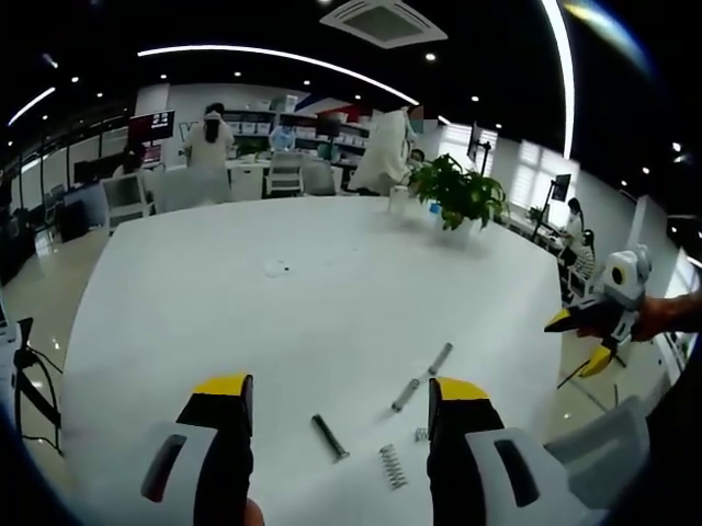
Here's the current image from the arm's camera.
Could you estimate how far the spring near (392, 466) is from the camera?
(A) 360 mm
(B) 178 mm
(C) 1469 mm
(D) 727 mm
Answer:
B
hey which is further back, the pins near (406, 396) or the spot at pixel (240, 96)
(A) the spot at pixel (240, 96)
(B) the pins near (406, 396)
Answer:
A
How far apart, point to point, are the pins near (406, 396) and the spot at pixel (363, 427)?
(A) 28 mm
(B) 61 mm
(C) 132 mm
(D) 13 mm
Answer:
B
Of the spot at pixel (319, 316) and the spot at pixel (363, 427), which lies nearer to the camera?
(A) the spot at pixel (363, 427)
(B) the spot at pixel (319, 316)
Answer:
A
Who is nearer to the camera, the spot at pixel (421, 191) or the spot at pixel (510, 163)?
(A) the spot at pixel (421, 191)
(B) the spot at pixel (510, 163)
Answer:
A
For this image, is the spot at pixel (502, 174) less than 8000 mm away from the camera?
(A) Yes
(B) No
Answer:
A
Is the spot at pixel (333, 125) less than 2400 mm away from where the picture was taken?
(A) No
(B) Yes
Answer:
A
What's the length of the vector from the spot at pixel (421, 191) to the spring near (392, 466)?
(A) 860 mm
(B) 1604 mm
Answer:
A
